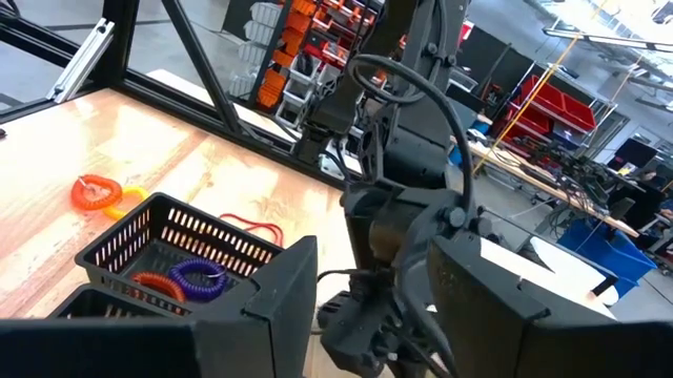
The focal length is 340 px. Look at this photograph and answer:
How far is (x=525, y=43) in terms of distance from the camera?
4211mm

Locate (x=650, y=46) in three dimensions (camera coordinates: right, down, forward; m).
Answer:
(3.517, -1.622, 3.807)

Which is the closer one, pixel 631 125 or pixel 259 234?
pixel 259 234

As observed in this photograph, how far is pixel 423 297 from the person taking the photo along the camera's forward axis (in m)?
0.227

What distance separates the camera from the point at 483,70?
4.158 m

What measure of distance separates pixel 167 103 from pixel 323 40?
187.2 cm

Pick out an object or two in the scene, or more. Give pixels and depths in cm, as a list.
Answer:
- purple coil [199, 275]: 34.8 cm

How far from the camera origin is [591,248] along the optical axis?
2.582 m

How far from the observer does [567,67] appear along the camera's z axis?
4157 millimetres

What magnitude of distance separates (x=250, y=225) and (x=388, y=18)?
12.79 inches

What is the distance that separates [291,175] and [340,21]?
193.4 centimetres

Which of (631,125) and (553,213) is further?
(631,125)

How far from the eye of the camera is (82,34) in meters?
2.524

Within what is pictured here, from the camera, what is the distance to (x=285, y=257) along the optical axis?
0.087 m

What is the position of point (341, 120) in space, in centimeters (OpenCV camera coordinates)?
(0.5, -12.1, 58.4)

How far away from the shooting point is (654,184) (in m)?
3.773

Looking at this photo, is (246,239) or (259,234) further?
(259,234)

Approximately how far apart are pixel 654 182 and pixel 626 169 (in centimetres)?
29.9
